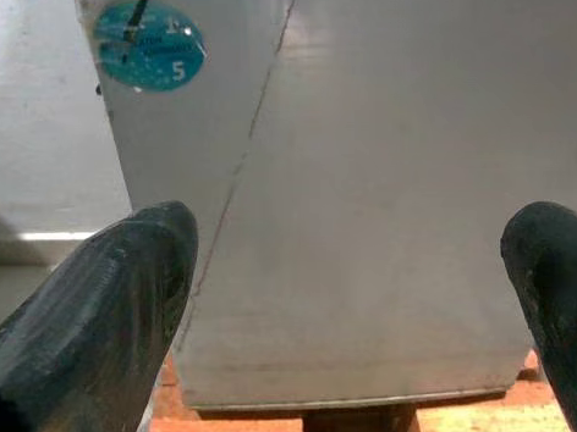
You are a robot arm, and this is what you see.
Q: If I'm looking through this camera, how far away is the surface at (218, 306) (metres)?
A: The camera is 0.506 metres from the surface at (218, 306).
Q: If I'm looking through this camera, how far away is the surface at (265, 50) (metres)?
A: The camera is 0.330 metres from the surface at (265, 50).
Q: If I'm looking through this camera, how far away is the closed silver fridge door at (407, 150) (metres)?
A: The camera is 0.388 metres from the closed silver fridge door at (407, 150).
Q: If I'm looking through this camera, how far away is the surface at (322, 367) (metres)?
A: The camera is 0.581 metres from the surface at (322, 367).
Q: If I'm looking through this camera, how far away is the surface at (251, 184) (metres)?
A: The camera is 0.404 metres from the surface at (251, 184).
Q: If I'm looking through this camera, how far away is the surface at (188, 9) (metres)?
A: The camera is 0.312 metres from the surface at (188, 9).
